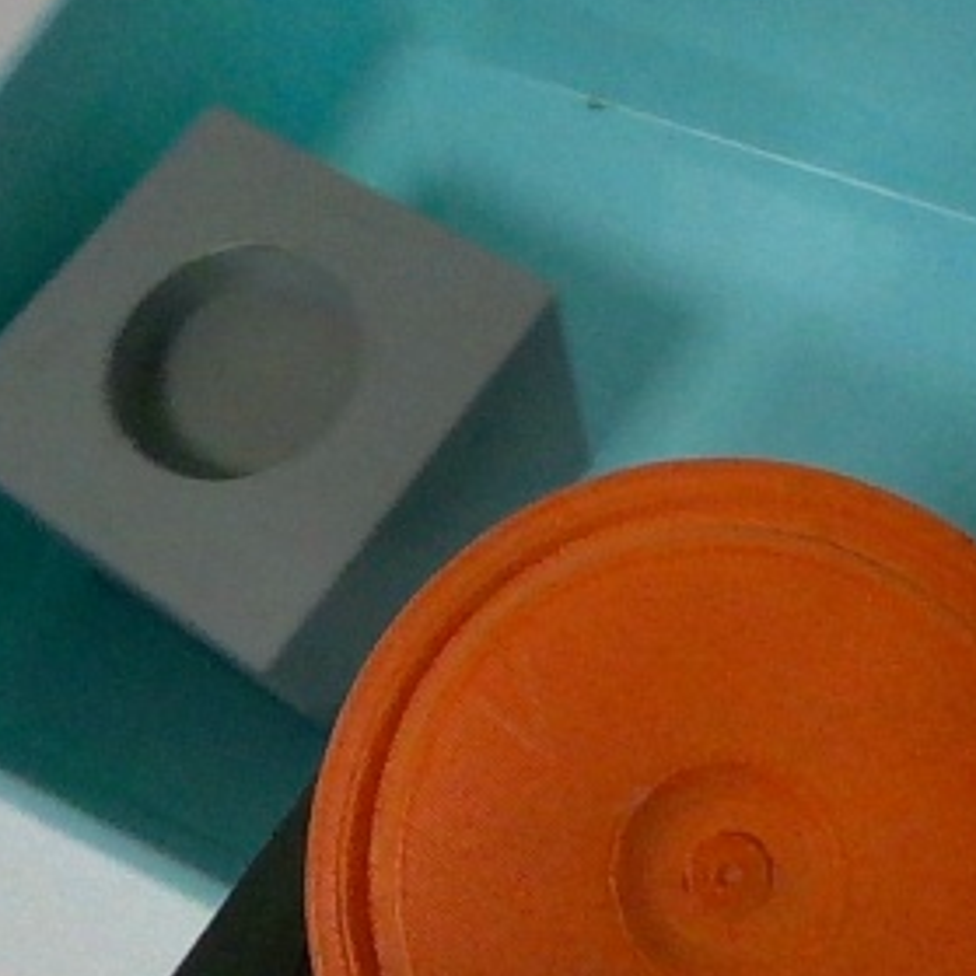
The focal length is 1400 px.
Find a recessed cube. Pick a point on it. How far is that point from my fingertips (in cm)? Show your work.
Where the fingertips would meet: at (630, 777), depth ≈ 10.0 cm
Recessed cube: at (281, 386), depth ≈ 27.6 cm
Forward = object depth − fingertip depth = 27.6 − 10.0 = 17.6 cm
Right of the fingertips ≈ -5.5 cm
Down from the fingertips ≈ -3.8 cm
Distance = √(forward² + right² + down²) = √(17.6² + (-5.5)² + (-3.8)²) = 18.8 cm
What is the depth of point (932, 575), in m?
0.074
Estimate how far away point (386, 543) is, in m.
0.255
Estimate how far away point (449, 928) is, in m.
0.072
